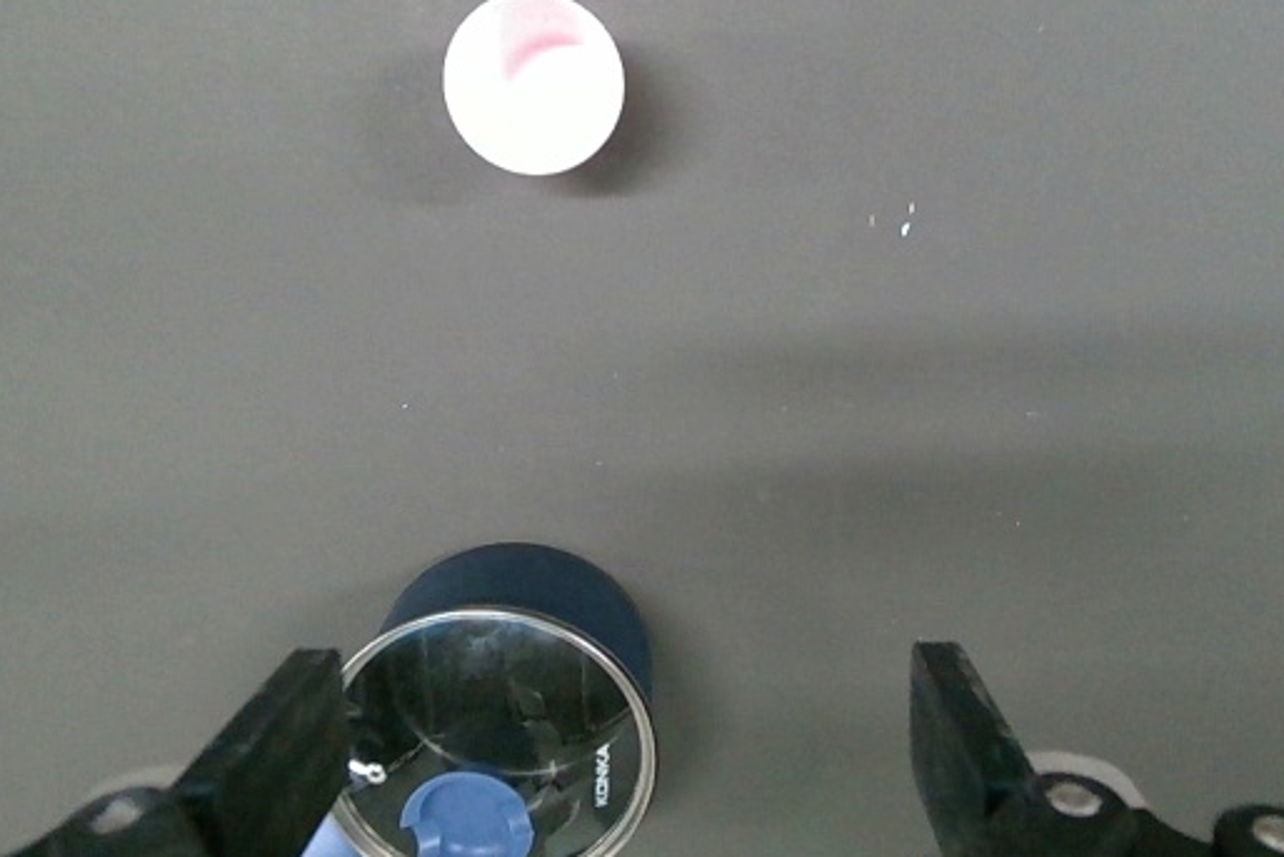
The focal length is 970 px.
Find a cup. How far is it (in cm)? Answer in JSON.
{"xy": [533, 86], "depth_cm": 48.3}
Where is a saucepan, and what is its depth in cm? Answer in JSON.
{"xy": [500, 720], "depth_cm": 50.4}
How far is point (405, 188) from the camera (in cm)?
49.6
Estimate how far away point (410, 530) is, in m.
0.540
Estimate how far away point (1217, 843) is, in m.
0.100
